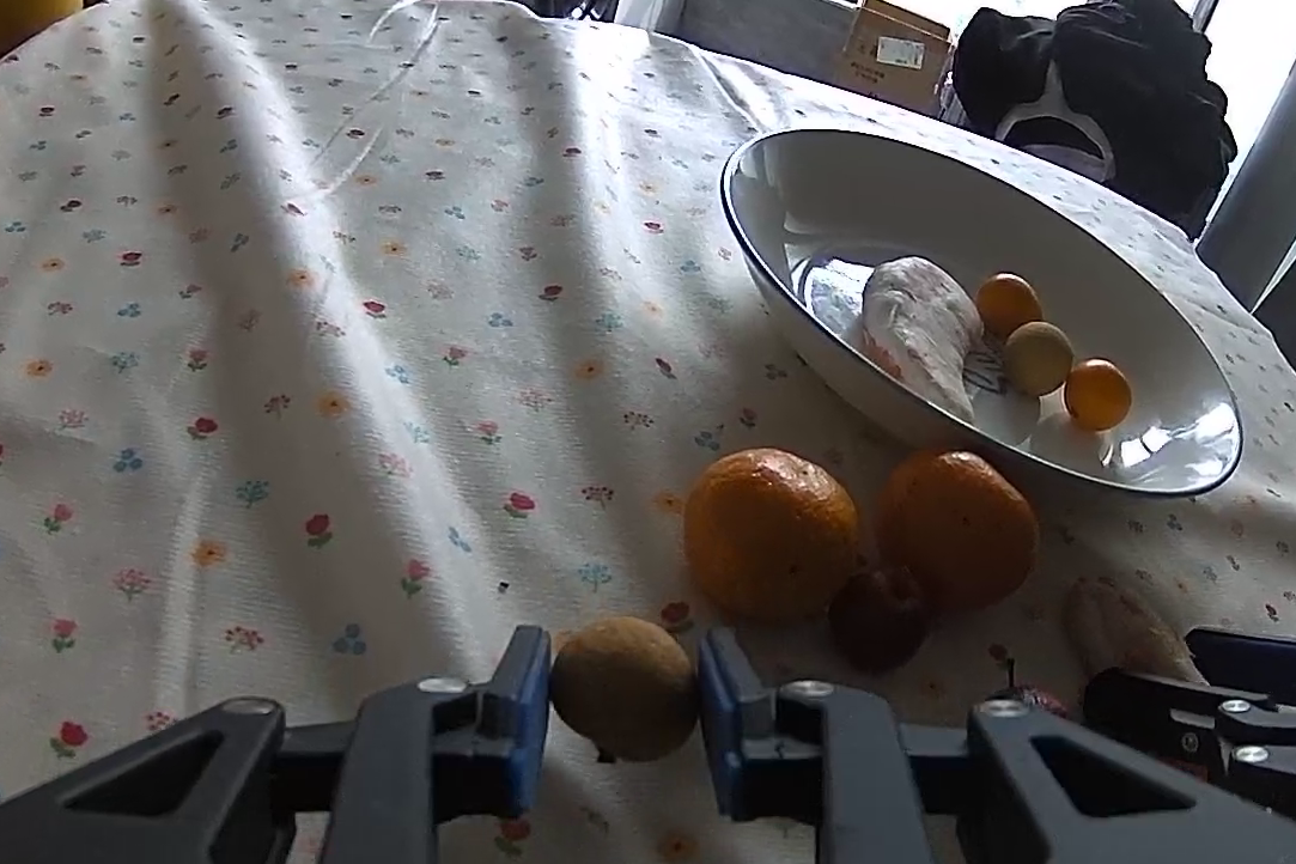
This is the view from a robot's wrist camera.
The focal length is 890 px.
Would you mind estimating how wide the small orange fruit at (770, 533) is? Reply in plain English.

0.039 m or so.

whats closer to the camera the white bowl at (816, 208) or the brown kiwi-like fruit at (624, 688)
Reply in plain English.

Should be the brown kiwi-like fruit.

Straight-line distance, the white bowl at (816, 208) to the brown kiwi-like fruit at (624, 688)? Reply in plain English.

Just about 0.251 m.

